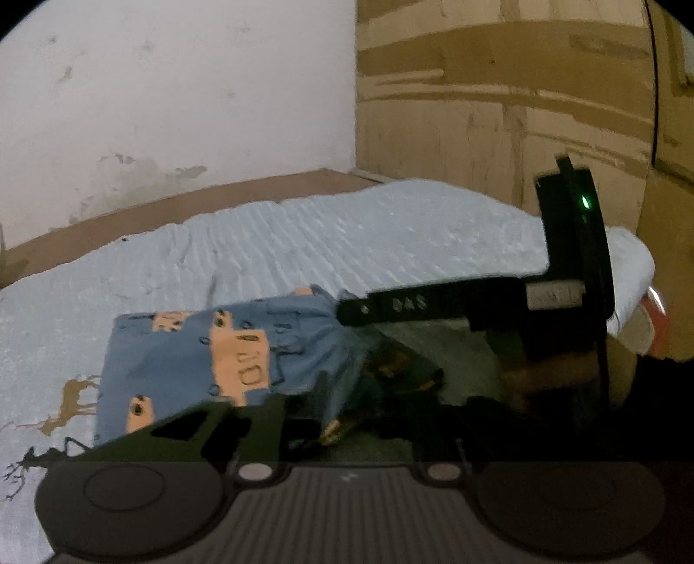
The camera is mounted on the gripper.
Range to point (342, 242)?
45.7 centimeters

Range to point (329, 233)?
48.6 centimeters

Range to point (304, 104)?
129.6 centimeters

